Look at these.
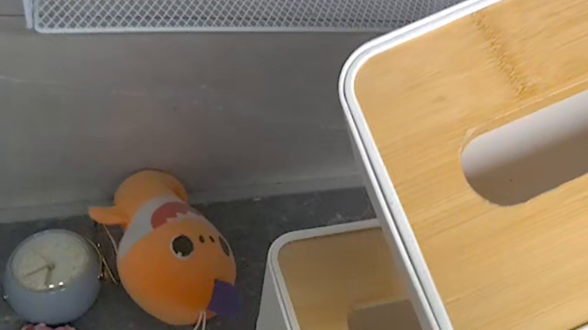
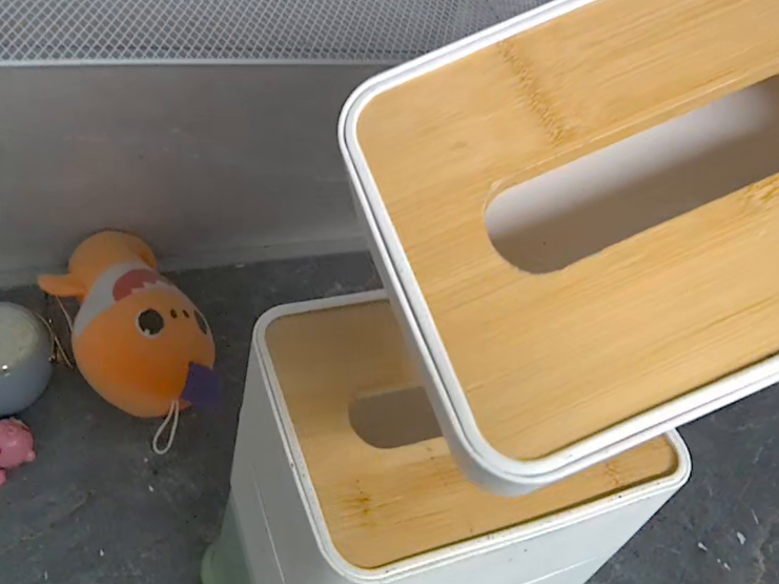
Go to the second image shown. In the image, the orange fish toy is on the left.
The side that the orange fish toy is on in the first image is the left.
